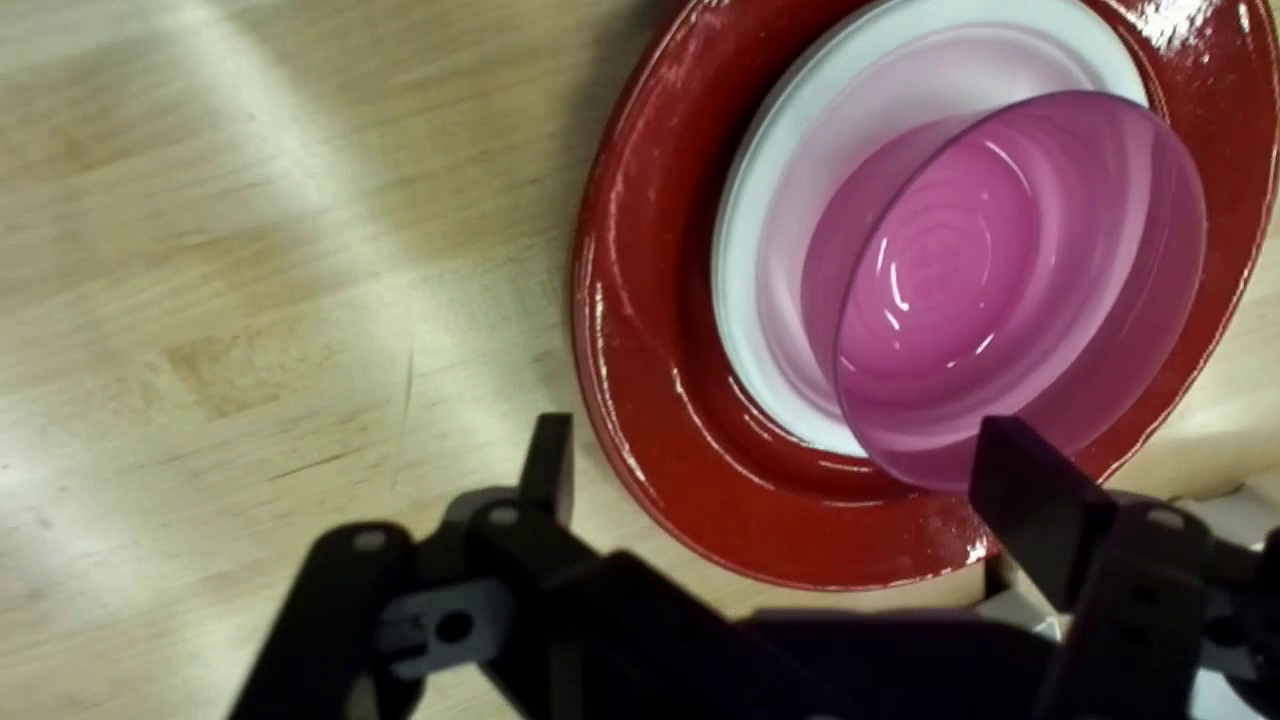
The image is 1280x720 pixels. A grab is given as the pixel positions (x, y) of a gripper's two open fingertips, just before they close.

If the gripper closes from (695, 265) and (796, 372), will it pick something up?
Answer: No

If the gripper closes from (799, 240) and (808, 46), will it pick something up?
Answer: No

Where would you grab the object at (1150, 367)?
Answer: [[1038, 159], [1042, 60]]

